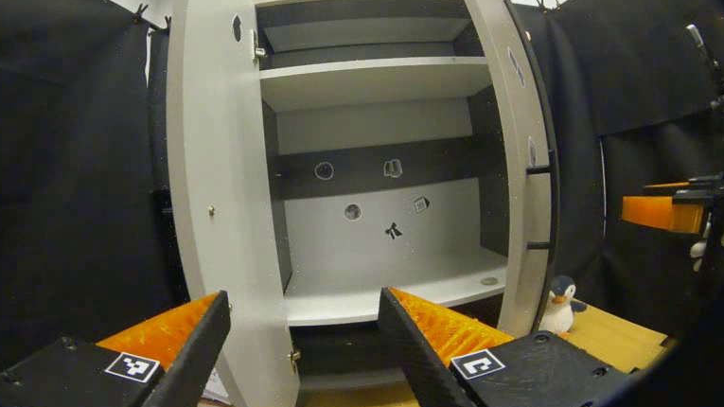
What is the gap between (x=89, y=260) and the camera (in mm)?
595

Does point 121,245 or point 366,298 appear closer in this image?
point 366,298

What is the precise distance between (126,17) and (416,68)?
1.03m

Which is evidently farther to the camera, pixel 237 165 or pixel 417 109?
pixel 417 109

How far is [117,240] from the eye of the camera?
0.72 m

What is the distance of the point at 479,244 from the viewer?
0.78m

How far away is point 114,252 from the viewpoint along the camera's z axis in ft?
2.29

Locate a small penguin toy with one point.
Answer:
(559, 303)

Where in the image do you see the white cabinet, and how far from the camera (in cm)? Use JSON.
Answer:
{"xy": [376, 80], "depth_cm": 50.3}

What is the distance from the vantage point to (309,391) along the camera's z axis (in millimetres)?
482

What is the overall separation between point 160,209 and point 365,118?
0.82 meters

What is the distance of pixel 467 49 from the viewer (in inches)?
23.98

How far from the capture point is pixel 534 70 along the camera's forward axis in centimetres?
41.2

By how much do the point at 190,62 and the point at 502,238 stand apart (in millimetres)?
694

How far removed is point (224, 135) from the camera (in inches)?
10.06

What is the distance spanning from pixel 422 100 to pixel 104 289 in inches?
42.29

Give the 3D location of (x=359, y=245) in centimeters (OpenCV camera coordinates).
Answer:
(-0.5, 11.5, 73.2)

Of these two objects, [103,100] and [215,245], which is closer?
[215,245]

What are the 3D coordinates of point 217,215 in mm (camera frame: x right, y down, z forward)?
(-115, 14, 228)
